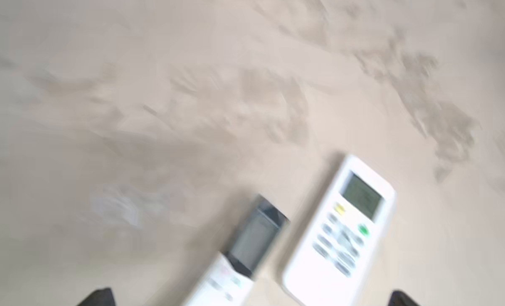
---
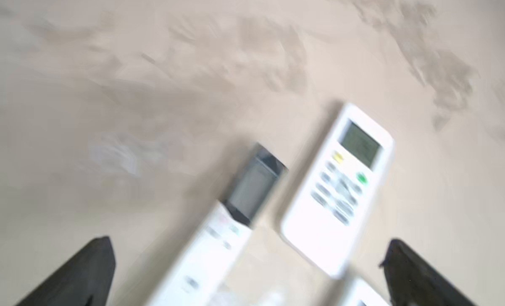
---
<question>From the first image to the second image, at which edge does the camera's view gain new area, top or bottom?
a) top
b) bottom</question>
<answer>b</answer>
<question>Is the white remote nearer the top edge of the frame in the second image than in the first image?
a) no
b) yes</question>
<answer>b</answer>
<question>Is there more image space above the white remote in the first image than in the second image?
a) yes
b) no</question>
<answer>a</answer>
